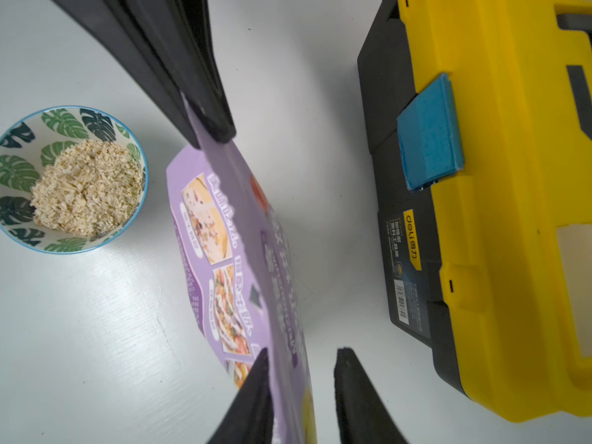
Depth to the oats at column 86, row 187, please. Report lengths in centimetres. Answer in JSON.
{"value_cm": 23.7}
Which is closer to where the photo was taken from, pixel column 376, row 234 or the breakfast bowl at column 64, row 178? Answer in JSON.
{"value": "breakfast bowl at column 64, row 178"}
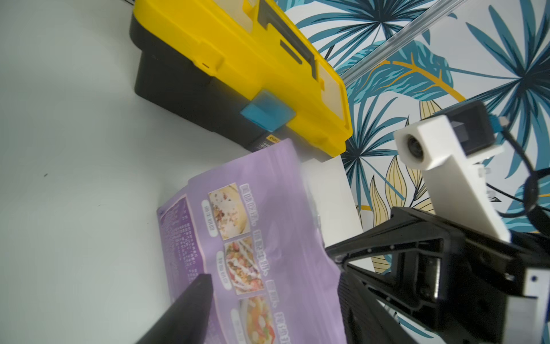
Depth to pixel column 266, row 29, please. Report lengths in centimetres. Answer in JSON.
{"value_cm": 26.7}
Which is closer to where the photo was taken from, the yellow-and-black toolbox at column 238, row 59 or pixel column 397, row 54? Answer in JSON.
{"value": "yellow-and-black toolbox at column 238, row 59"}
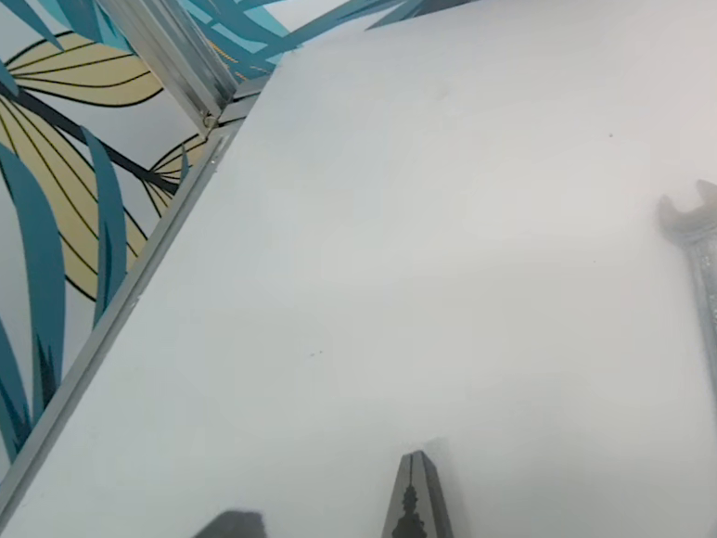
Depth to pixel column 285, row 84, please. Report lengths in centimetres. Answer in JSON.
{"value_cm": 47.5}
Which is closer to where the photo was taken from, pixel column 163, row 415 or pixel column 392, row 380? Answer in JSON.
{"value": "pixel column 392, row 380"}
